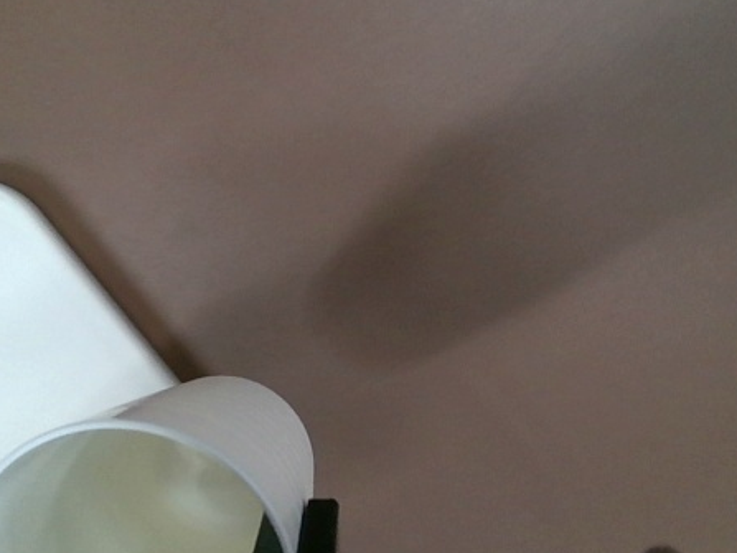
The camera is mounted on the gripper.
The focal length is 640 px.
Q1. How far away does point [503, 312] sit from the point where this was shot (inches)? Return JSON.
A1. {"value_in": 10.5}

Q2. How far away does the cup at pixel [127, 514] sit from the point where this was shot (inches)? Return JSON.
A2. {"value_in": 7.3}

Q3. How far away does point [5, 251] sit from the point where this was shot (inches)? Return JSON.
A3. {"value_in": 10.8}

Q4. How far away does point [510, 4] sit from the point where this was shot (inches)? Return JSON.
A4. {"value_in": 9.2}

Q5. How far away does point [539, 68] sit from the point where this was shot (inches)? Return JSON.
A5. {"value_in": 9.4}

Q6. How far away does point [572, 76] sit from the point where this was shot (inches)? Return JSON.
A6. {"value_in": 9.4}

